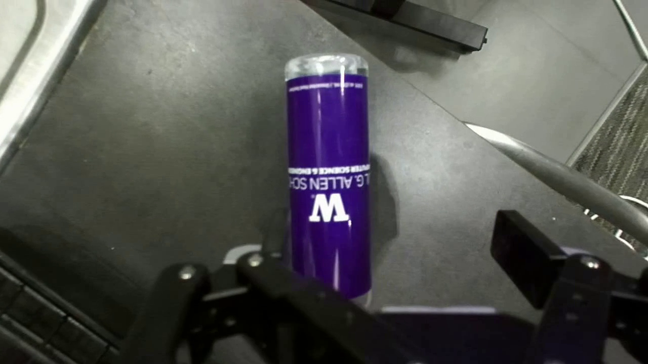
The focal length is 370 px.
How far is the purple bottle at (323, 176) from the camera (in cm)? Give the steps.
Physical size ≈ 4.4 cm
Edges: (288, 177), (369, 175)
Size in pixels = sqrt((369 - 288)^2 + (177 - 175)^2) = 81 px
Depth = focal length * physical size / size in pixels = 370 * 4.4 / 81 = 20.1 cm
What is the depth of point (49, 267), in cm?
23.8
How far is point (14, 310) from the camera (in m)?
0.190
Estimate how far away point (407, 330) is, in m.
0.086
